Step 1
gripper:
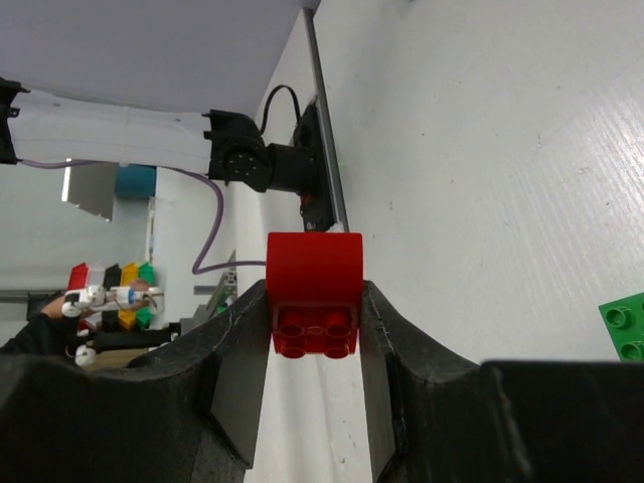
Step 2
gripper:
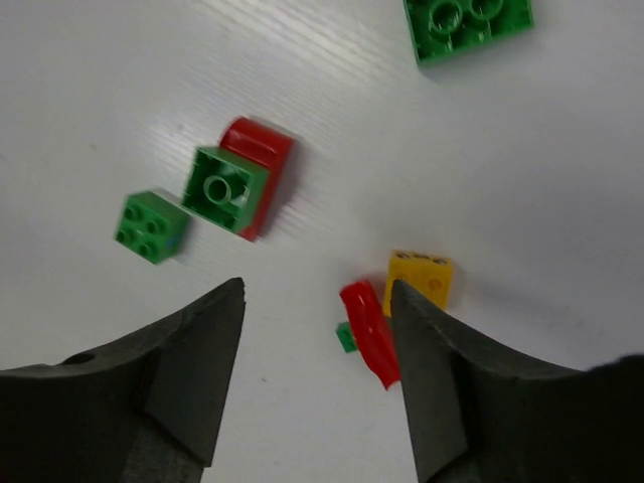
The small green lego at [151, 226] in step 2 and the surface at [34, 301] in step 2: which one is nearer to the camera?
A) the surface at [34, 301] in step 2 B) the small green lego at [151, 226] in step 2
B
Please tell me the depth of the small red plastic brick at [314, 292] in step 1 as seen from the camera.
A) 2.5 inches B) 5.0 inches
B
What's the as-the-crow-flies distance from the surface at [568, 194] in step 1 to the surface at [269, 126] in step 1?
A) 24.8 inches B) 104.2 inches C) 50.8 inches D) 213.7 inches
A
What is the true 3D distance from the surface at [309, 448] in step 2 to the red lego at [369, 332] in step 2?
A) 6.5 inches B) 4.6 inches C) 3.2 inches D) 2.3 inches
B
